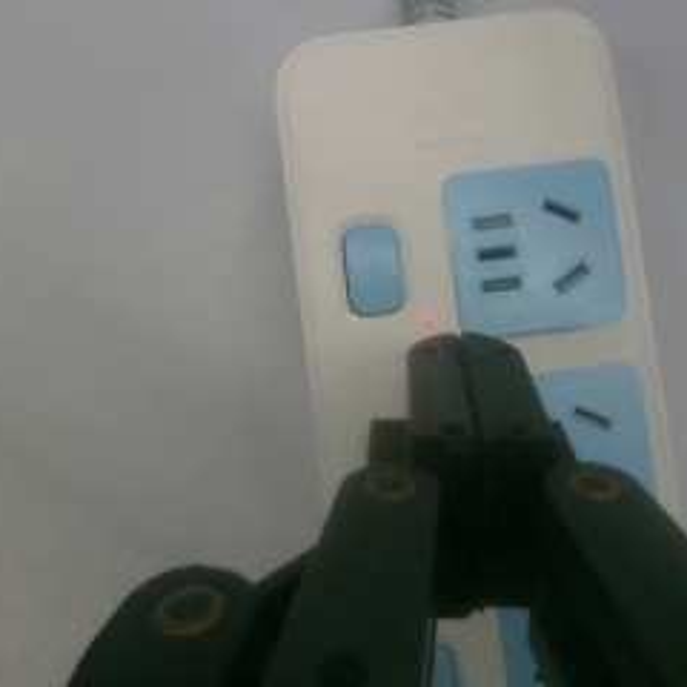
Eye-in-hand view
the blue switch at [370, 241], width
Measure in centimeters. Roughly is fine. roughly 1 centimeter
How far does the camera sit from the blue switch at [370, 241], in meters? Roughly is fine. roughly 0.13 meters
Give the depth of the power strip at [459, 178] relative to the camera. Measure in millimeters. roughly 127 millimeters
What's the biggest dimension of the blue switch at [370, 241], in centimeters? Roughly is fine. roughly 2 centimeters
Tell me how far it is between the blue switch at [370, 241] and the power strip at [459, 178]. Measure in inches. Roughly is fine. roughly 1 inch
